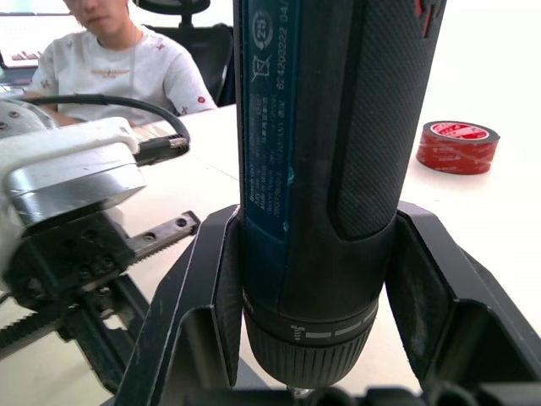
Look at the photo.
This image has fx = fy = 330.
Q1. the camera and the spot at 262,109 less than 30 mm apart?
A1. Nope.

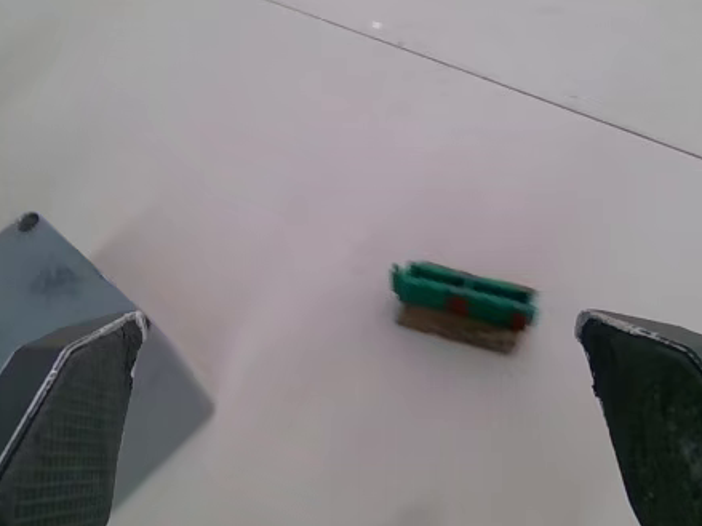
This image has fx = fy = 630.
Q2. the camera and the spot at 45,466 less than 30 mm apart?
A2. Nope.

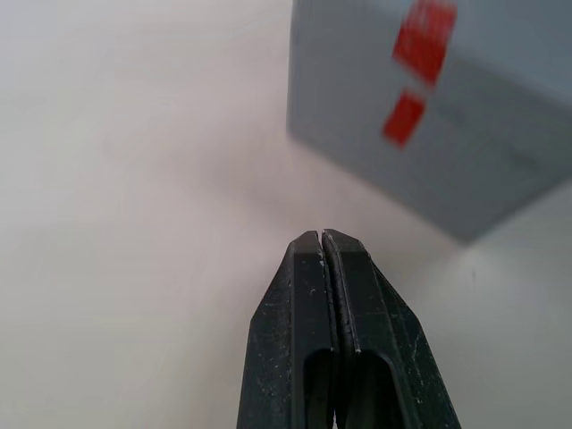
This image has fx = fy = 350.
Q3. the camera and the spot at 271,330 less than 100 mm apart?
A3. Yep.

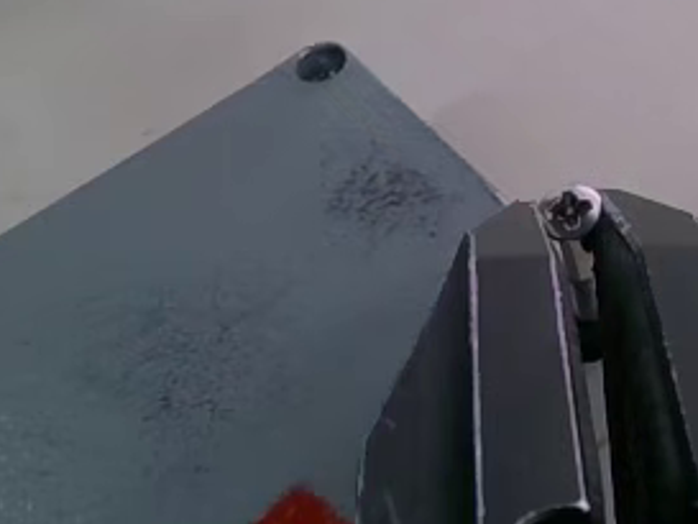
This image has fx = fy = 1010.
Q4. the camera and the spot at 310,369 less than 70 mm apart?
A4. Nope.

